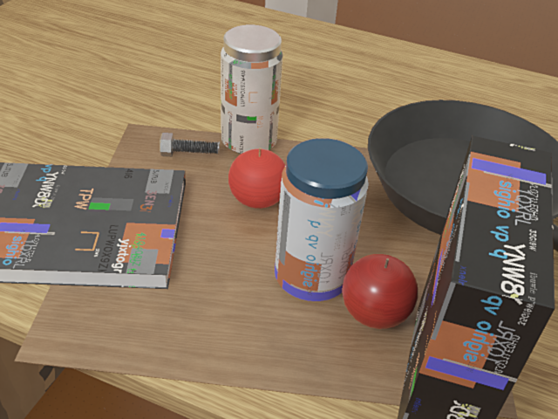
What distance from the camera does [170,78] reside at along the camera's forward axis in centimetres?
91.2

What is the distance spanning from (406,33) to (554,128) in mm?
2376

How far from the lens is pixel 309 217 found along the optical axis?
0.544 m

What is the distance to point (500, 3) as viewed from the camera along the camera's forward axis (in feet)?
11.332

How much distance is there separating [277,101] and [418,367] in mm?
403

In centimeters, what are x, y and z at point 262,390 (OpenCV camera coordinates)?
(-1.4, 15.4, 54.5)

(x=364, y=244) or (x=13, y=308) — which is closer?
(x=13, y=308)

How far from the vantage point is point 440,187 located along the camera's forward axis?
0.756 meters

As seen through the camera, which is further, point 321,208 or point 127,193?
point 127,193

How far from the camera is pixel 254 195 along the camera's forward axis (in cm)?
67.9

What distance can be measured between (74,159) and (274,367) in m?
0.370

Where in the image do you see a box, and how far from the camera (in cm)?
(484, 286), 37.0 cm

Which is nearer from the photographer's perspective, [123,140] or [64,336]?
[64,336]

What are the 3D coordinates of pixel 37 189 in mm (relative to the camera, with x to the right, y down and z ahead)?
(-259, -21, 686)

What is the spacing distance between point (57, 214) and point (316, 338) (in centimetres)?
29.5

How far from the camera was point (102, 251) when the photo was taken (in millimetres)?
624

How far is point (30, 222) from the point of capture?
2.129 feet

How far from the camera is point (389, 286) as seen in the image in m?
0.560
